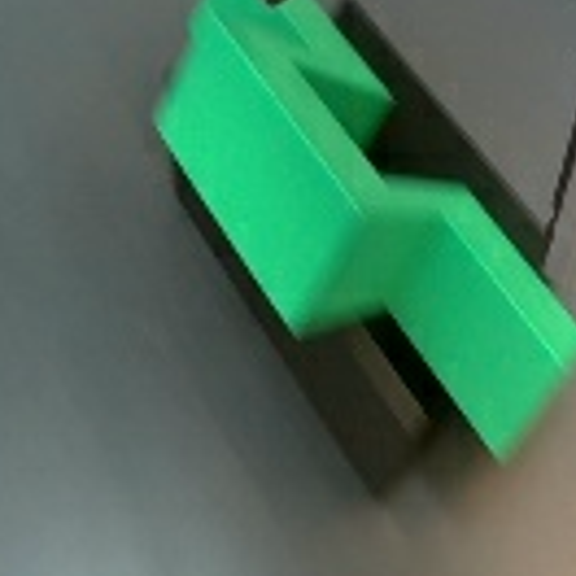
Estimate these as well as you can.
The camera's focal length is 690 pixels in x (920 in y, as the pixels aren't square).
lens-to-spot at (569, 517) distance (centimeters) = 23.2
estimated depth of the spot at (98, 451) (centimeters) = 23.2
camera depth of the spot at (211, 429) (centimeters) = 23.7
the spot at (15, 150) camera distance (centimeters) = 27.5
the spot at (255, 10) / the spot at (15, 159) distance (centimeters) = 10.4
